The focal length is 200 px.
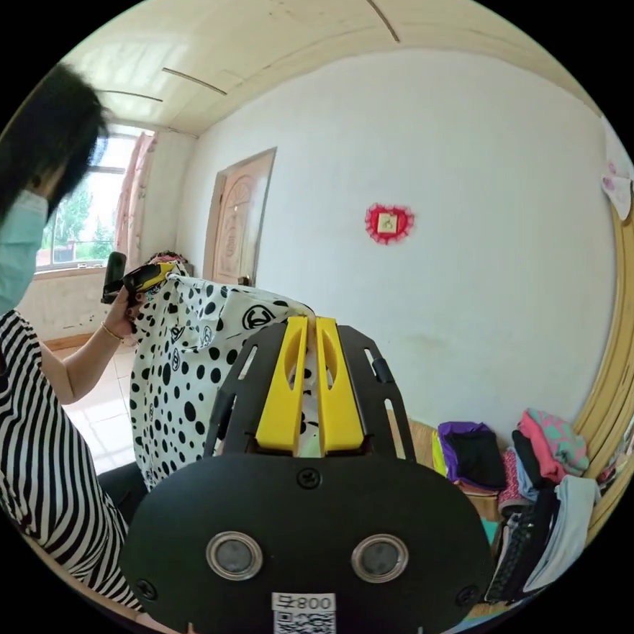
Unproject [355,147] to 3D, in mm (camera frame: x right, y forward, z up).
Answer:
(250, 973, 1029)

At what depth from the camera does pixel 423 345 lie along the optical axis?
0.929 metres

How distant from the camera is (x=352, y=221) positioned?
1.075m

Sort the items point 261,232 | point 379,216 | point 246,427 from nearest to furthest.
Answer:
1. point 246,427
2. point 379,216
3. point 261,232

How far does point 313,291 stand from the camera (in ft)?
4.168

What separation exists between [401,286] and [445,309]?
246 mm

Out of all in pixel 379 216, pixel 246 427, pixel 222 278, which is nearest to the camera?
pixel 246 427

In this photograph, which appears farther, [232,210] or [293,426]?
[232,210]

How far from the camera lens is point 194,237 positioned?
2055 mm

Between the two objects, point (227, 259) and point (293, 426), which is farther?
point (227, 259)

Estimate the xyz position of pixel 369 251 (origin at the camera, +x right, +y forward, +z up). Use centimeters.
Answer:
(28.7, 104.7, 35.4)

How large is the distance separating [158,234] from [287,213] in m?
2.155

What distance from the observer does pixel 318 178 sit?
1.143m

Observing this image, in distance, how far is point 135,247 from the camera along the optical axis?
74.04 inches

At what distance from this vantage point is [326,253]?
118.9 centimetres

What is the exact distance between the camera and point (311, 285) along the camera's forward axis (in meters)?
1.273

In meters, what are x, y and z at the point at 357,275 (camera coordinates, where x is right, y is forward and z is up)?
(0.225, 1.100, 0.232)

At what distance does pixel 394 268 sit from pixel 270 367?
3.379 feet

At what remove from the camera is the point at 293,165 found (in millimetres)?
1230

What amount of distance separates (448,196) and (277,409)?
115.1cm

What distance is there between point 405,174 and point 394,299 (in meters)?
0.682

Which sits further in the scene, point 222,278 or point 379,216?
point 222,278

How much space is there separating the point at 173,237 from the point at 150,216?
1.594ft
